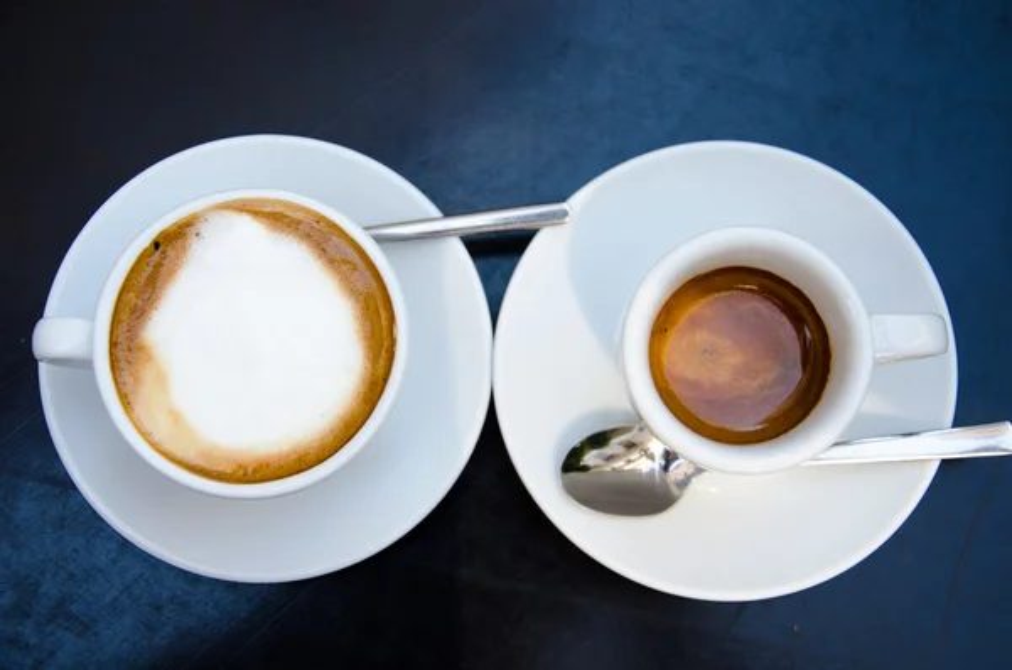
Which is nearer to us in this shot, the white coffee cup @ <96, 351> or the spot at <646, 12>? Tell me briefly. The white coffee cup @ <96, 351> is nearer the lens.
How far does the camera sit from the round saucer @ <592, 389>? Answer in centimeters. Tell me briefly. Close to 40.7 cm.
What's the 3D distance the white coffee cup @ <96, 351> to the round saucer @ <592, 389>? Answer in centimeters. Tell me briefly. Around 13.6 cm.
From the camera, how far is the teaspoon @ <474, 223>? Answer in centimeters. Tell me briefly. That's 41.0 cm.
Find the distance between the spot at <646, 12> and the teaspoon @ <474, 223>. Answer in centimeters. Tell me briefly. Roughly 10.3 cm in a straight line.
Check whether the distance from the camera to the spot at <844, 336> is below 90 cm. yes
